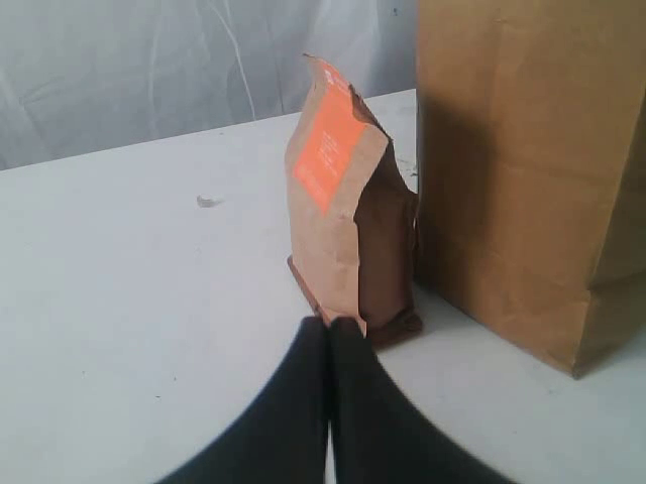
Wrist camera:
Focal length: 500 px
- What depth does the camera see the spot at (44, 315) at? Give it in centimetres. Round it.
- ~40 cm
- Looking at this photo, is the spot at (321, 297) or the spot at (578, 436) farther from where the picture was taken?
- the spot at (321, 297)
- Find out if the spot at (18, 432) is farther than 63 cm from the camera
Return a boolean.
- false
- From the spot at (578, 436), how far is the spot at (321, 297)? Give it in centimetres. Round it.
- ~16 cm
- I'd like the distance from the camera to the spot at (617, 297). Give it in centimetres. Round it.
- ~27 cm
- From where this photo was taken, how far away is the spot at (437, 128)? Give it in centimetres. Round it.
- ~29 cm
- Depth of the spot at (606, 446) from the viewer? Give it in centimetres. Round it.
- ~26 cm
